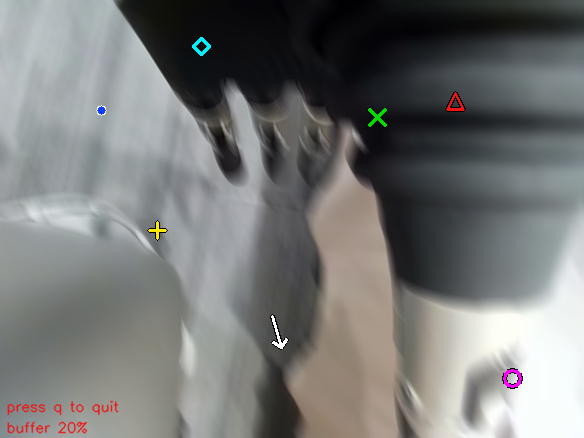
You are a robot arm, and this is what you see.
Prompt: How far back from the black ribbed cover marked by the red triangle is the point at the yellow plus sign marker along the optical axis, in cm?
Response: Approximately 44.6 centimetres.

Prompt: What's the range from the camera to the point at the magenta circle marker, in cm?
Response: Approximately 6.8 centimetres.

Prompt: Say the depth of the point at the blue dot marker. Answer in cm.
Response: Approximately 46.9 centimetres.

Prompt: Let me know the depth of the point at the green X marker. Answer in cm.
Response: Approximately 5.7 centimetres.

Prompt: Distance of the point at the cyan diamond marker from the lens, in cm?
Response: Approximately 7.2 centimetres.

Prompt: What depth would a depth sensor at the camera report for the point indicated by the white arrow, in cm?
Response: Approximately 56.8 centimetres.

